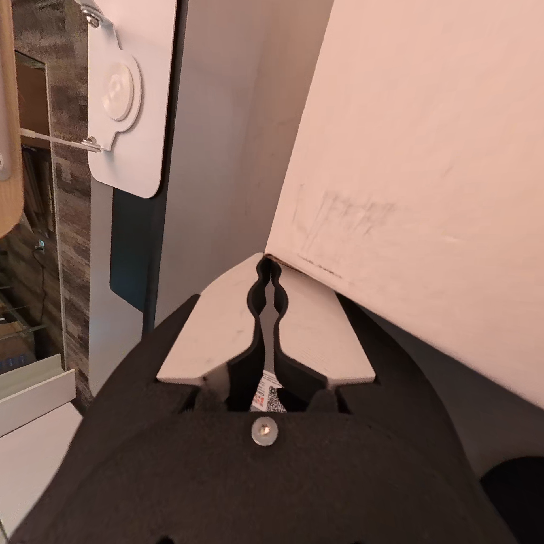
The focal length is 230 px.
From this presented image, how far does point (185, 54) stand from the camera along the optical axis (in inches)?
9.15

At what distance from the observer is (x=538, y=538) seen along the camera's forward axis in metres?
0.14

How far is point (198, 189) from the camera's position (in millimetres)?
252

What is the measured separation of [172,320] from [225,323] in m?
0.02

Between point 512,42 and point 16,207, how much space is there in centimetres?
29.0

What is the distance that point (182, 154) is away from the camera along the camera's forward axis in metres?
0.26

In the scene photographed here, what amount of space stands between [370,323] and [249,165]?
190 millimetres

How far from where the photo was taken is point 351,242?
7.2cm

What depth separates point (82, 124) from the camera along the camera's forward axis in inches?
63.80

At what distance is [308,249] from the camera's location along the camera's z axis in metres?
0.08

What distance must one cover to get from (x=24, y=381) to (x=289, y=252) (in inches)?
143.49

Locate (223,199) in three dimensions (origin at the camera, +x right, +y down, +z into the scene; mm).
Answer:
(-51, -76, 239)

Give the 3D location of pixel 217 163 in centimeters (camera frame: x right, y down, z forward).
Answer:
(-5.6, -11.2, 23.5)

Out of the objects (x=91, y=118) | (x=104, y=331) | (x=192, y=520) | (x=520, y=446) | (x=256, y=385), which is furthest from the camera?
(x=104, y=331)

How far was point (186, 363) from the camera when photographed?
68 millimetres

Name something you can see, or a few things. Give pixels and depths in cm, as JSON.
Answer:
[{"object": "grey-white vertical panel", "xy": [212, 147], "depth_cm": 23.5}, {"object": "white rounded plate", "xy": [123, 103], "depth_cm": 27.3}]

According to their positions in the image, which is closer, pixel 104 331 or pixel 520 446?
pixel 520 446

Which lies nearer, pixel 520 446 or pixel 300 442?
pixel 300 442
